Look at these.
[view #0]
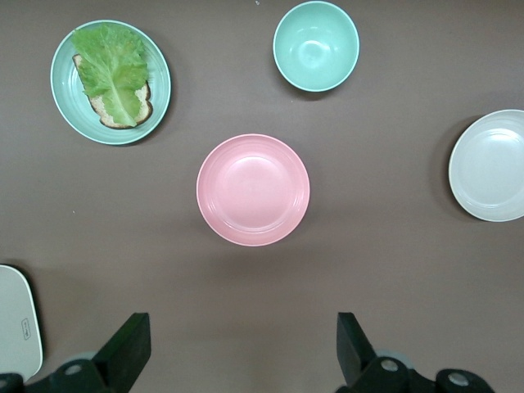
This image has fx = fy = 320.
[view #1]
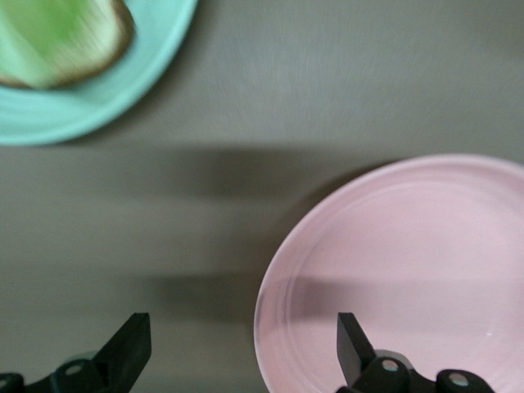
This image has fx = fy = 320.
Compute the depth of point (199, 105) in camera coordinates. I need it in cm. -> Around 17.6 cm.
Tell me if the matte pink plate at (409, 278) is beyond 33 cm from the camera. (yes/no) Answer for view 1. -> no
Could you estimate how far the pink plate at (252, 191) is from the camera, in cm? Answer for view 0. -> I'd say 57.6 cm.
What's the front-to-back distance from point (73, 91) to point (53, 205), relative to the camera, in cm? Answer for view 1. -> 2.6 cm more distance.
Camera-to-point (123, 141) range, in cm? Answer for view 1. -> Somewhere near 18.1 cm.
